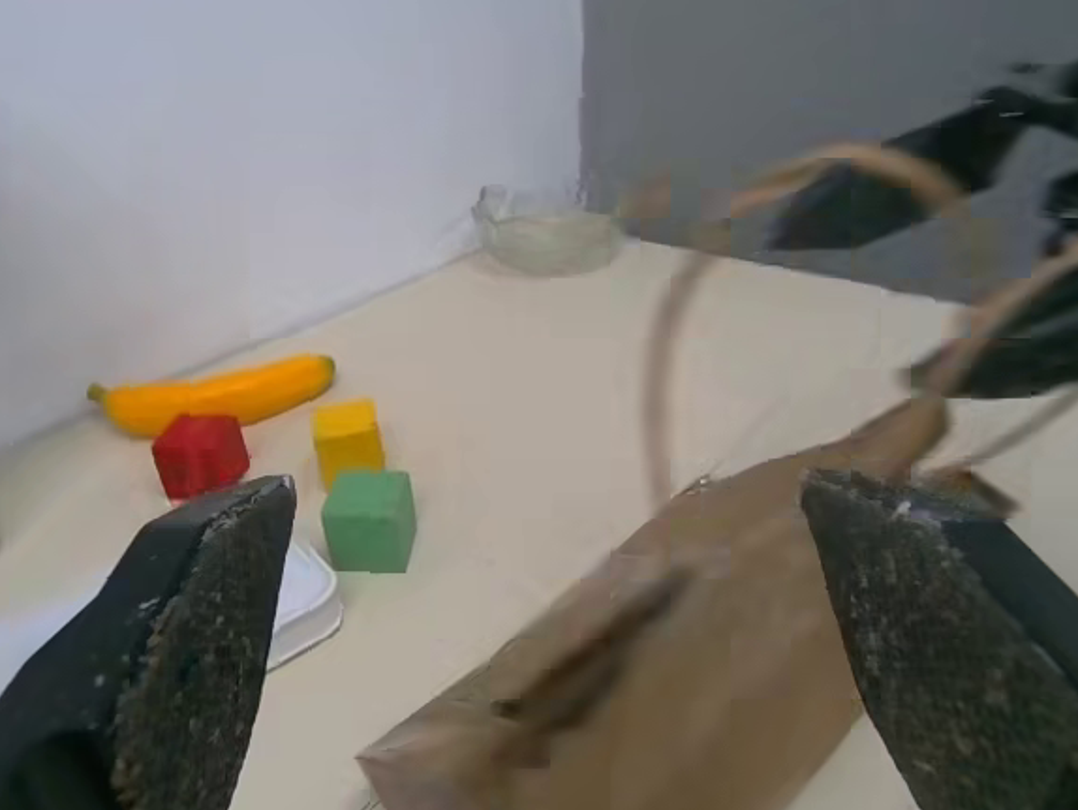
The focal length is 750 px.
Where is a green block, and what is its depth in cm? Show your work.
Pixel: (370, 504)
Opposite edges: (369, 472), (369, 572)
Size in pixels = 572 - 472 = 100 px
Actual size: about 5.4 cm
Distance from the camera = focal length * actual size / size in pixels = 750 * 5.4 / 100 = 40.5 cm
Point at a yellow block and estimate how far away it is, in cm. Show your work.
Pixel: (346, 429)
Opposite edges: (315, 450), (380, 437)
Size in pixels = sqrt((380 - 315)^2 + (450 - 437)^2) = 66 px
Actual size: about 4.0 cm
Distance from the camera = focal length * actual size / size in pixels = 750 * 4.0 / 66 = 45.5 cm
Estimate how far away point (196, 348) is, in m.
0.647
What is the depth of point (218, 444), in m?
0.467
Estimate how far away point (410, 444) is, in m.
0.513
